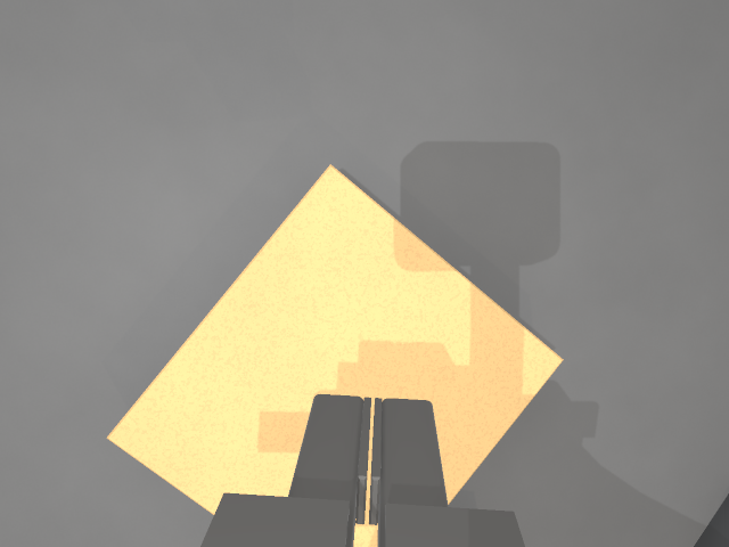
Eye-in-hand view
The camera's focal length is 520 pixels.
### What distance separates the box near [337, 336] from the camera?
21.3 cm.

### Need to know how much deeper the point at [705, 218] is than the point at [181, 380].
5.2 cm.

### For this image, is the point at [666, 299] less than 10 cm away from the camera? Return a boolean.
False

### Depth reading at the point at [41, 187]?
22.6 cm.

